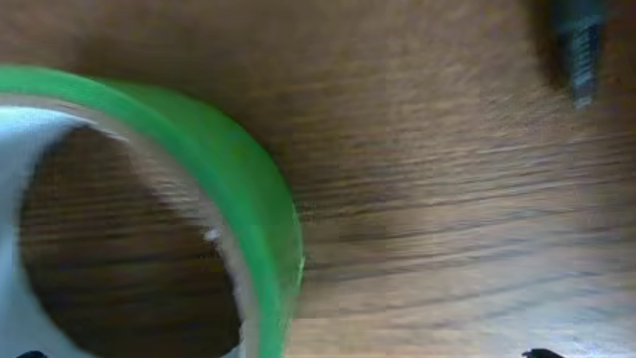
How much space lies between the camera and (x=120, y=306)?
13.1cm

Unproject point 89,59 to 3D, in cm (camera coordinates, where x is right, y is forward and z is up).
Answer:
(-6.0, 12.3, 3.1)

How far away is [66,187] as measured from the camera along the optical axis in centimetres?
12.8

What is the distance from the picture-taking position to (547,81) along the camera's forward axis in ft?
0.388

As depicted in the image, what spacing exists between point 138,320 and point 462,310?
0.091m

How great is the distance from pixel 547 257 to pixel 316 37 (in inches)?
3.20

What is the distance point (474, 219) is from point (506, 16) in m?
0.050

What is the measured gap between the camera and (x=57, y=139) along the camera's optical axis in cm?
12.6

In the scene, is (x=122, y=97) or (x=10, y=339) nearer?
(x=122, y=97)

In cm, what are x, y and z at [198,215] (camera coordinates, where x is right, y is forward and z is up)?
(-3.3, 12.7, -1.0)

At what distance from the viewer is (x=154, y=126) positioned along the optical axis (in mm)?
74

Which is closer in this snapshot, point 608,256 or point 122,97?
point 122,97

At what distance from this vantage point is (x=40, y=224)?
12.9 cm

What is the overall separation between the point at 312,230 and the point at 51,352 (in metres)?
0.082

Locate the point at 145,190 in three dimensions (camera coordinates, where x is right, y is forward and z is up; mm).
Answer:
(-47, 127, -3)

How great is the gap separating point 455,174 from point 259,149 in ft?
0.164

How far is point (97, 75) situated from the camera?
124mm

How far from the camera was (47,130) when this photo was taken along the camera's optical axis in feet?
0.400

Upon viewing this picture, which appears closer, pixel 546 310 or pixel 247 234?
pixel 247 234

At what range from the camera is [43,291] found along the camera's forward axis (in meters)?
0.132

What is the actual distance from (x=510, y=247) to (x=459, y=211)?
1.6cm
